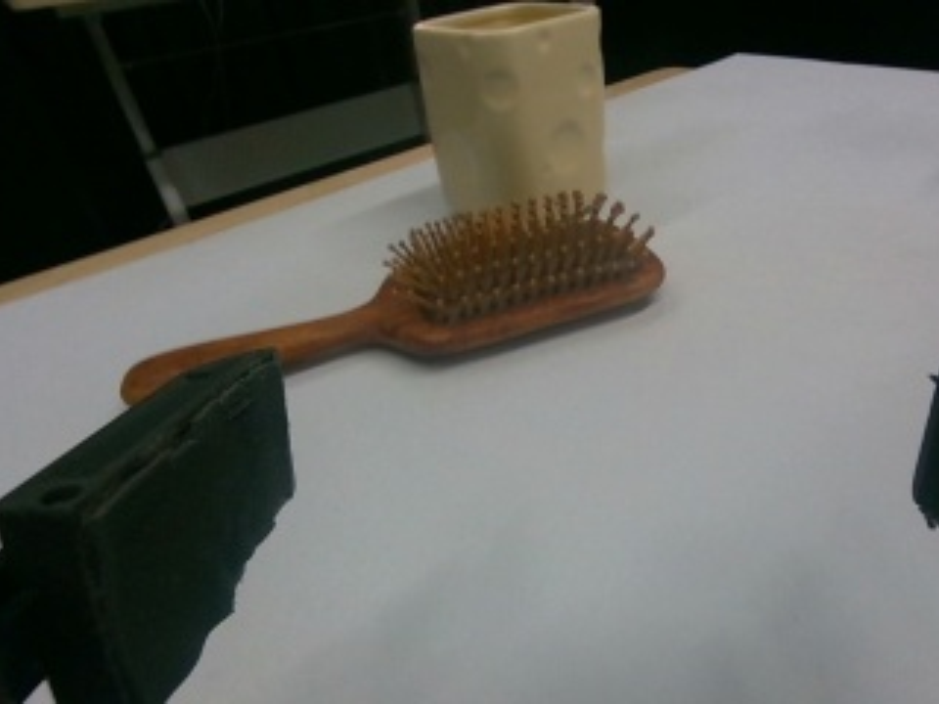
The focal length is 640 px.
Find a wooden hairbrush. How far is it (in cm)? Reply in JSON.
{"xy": [509, 271], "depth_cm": 28.1}
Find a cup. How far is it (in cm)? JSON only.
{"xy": [509, 60], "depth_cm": 31.2}
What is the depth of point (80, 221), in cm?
146.5
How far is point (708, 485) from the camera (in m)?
0.208
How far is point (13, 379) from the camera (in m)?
0.300
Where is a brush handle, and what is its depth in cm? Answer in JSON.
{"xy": [306, 341], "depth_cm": 27.8}
